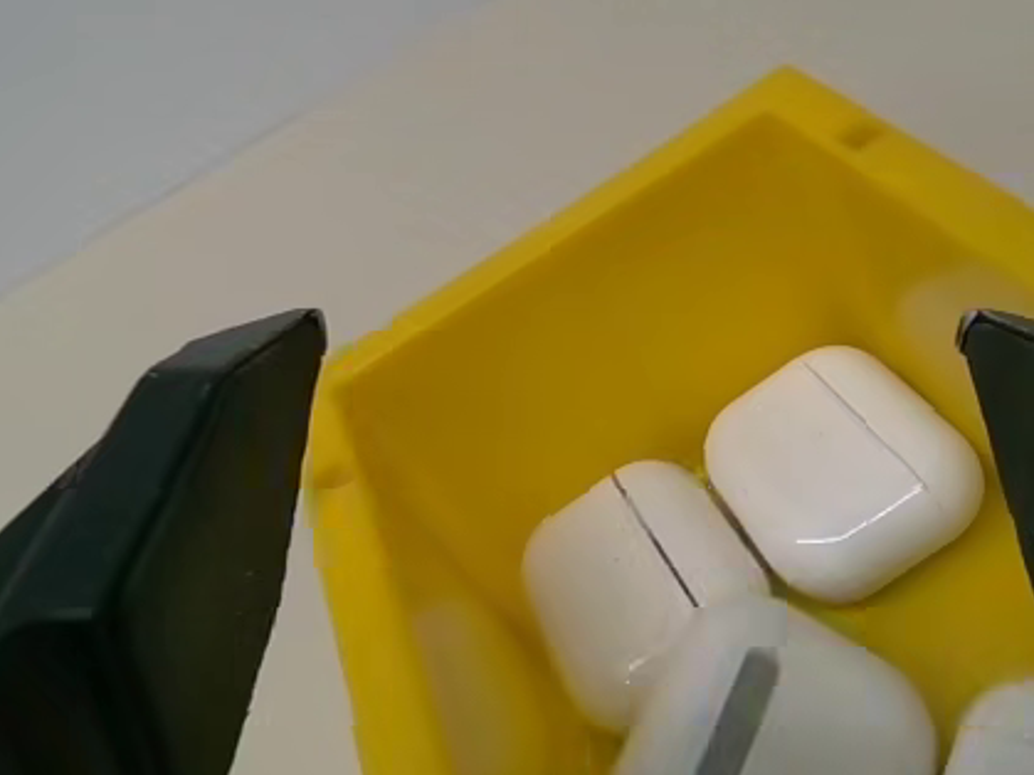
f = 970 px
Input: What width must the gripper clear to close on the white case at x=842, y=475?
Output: about 4.4 centimetres
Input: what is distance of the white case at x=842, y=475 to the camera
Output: about 19.0 centimetres
